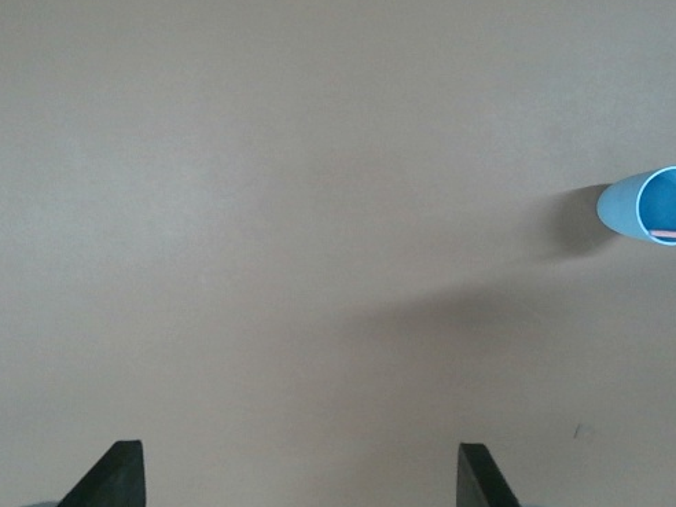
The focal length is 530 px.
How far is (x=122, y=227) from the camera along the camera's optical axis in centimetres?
61.3

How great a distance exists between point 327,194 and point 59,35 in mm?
347

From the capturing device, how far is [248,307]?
0.62 m

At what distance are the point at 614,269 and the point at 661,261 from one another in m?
0.06

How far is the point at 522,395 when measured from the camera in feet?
2.10

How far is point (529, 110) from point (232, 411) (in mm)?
495

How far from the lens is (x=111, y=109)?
23.73 inches

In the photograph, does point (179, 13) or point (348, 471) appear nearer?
point (179, 13)

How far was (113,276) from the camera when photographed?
0.62 m

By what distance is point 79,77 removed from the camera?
59.9cm

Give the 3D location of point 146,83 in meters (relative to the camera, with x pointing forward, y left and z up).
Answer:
(0.602, 0.215, 0.191)

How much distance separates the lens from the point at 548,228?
0.62 meters

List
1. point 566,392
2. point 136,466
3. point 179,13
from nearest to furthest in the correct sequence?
1. point 136,466
2. point 179,13
3. point 566,392

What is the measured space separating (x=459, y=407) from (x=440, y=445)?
54mm

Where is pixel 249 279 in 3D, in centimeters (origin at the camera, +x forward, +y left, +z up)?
(62.1, 10.3, -3.1)

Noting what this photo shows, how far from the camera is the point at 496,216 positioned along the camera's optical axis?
0.62 m

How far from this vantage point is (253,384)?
2.067 ft

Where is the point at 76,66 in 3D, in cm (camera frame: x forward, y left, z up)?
(59.9, 29.3, 20.9)

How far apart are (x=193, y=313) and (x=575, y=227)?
46.0 cm

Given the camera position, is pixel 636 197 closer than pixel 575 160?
Yes

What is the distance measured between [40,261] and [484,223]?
0.52 m

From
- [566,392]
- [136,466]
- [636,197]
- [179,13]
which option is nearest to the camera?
[136,466]
